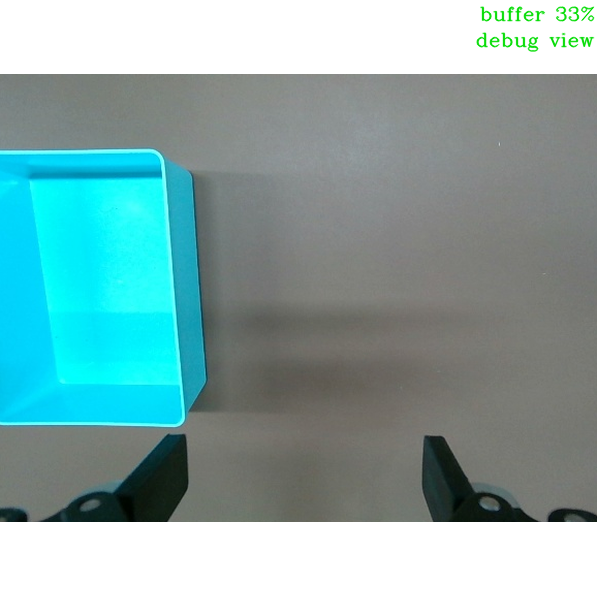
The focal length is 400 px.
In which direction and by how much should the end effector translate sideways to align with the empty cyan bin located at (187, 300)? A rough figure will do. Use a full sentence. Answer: Lining my fingers up with the empty cyan bin located at (187, 300) takes a sideways move of 172 millimetres left.
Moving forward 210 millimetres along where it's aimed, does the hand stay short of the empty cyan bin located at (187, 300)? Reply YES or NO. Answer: YES
